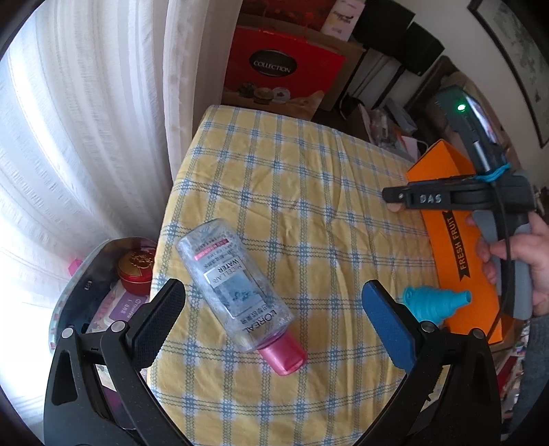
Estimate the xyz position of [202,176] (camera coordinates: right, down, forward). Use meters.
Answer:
(-0.066, -0.045, 0.191)

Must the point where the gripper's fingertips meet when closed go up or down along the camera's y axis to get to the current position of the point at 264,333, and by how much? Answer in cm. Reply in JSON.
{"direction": "down", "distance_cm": 3.6}

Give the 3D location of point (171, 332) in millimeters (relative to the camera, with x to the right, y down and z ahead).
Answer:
(-75, 81, 129)

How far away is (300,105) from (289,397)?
60.2 centimetres

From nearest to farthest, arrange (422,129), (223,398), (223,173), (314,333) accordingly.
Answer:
(223,398) < (314,333) < (223,173) < (422,129)

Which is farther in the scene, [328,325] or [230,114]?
[230,114]

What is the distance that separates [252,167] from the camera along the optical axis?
21.1cm

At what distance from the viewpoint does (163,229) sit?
164mm

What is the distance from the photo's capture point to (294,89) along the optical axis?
46.2cm

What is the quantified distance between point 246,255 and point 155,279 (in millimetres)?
77

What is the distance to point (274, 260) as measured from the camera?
17.6 centimetres

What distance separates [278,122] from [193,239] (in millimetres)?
196

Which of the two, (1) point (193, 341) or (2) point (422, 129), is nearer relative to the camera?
(1) point (193, 341)

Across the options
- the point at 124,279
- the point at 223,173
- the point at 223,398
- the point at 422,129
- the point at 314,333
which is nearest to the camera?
the point at 223,398

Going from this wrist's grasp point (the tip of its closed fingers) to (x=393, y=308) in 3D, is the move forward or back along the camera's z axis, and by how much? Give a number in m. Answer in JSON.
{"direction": "back", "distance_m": 0.056}

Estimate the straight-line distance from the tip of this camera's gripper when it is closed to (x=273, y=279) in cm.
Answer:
3.9

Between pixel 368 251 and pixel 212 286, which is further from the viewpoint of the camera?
pixel 368 251

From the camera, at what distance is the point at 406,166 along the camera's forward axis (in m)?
0.303

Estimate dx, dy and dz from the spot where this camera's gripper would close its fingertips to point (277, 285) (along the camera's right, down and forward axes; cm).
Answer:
(0.5, 1.5, 3.7)

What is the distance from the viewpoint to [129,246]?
0.345m

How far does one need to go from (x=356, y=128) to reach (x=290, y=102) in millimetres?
241

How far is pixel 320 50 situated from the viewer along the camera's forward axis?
353mm

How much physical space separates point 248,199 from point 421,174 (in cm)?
26.7

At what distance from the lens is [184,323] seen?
136 millimetres

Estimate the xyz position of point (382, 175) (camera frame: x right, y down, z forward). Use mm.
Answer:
(159, -70, 271)

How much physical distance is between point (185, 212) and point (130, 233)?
1.069 feet

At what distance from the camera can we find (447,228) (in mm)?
213
